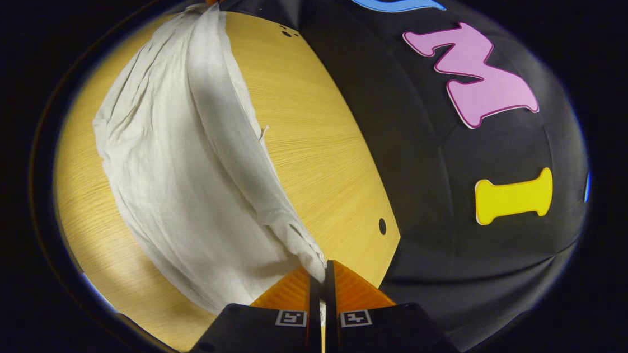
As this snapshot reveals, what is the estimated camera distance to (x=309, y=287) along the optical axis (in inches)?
3.61

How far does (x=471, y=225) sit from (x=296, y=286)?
59.3cm

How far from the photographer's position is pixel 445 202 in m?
0.435

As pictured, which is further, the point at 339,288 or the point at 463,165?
the point at 463,165

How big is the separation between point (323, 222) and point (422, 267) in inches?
22.75

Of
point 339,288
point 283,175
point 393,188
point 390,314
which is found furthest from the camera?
point 393,188

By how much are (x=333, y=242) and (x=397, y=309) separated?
26.5cm

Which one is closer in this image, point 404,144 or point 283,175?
point 283,175

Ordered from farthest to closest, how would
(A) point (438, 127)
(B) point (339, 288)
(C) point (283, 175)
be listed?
(A) point (438, 127), (C) point (283, 175), (B) point (339, 288)

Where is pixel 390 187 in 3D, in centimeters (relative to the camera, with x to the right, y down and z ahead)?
(25.5, 3.8, 55.9)

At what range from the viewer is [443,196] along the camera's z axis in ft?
1.429

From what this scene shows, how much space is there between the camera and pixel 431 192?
462mm

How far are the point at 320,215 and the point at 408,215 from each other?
1.319ft

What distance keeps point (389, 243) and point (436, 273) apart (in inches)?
12.74

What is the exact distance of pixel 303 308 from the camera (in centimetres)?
6.7

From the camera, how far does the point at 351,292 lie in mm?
82

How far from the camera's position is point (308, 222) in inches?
11.08

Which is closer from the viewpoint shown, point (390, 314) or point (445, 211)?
point (390, 314)

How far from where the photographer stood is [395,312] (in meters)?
0.051

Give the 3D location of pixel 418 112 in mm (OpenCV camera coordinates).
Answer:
(285, -207, 406)

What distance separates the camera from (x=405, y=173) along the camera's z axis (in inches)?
19.85

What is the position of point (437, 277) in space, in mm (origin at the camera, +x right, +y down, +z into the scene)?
(507, 466, 493)

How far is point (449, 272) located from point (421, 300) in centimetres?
16.8
